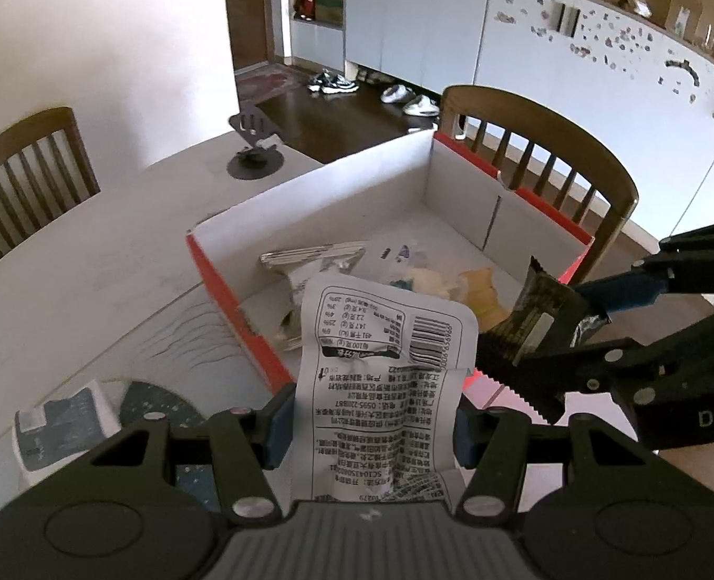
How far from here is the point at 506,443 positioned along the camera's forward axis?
80 millimetres

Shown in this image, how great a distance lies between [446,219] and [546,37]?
1.505 m

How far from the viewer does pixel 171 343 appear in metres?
0.361

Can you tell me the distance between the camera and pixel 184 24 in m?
0.889

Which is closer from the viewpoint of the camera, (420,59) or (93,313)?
(93,313)

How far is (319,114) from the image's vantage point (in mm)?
2177

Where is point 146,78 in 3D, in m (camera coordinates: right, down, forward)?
(-0.623, -0.625, 0.919)

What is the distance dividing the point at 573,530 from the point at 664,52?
176.9cm

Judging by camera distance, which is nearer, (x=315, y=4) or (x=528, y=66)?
(x=528, y=66)

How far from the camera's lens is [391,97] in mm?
2131

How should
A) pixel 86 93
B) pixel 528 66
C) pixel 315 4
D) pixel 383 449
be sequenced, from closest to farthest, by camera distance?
pixel 383 449, pixel 86 93, pixel 528 66, pixel 315 4

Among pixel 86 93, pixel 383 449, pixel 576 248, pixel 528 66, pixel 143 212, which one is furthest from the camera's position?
pixel 528 66

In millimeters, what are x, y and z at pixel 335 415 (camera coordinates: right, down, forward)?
(-7, 40, 123)

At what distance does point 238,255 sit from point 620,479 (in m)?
0.340

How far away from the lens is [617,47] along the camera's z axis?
3.643 feet

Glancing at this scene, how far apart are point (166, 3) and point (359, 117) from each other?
143.3 centimetres

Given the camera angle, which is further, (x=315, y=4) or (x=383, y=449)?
(x=315, y=4)

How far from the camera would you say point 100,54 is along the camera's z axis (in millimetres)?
767

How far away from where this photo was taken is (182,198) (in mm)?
513

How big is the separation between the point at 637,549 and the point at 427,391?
88mm

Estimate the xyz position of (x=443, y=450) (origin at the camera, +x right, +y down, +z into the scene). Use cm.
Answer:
(2.8, 5.3, 12.1)

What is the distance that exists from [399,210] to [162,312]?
29.3cm

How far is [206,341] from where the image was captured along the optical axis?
1.196 feet
